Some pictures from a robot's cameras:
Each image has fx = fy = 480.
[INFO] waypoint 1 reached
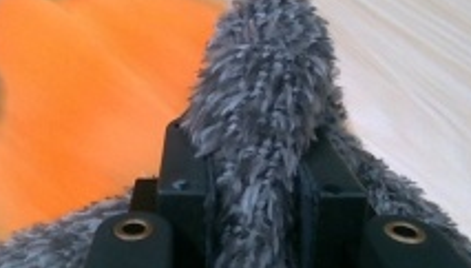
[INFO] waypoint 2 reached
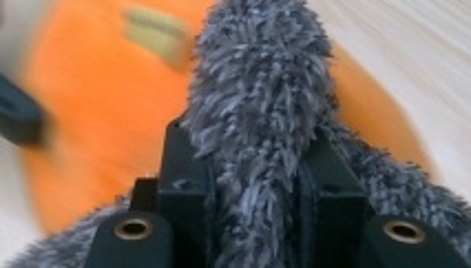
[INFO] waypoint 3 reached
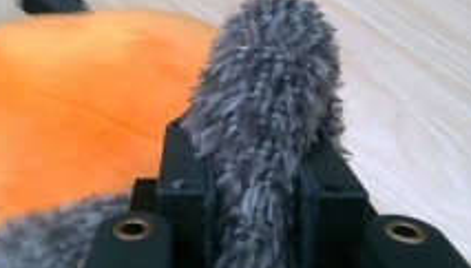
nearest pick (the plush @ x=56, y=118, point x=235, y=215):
Point x=235, y=215.
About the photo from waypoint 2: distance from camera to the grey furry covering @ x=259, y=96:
0.084 m.
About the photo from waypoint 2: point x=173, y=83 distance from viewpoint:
0.112 m.
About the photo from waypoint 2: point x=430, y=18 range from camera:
0.271 m.
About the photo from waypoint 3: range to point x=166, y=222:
0.071 m.
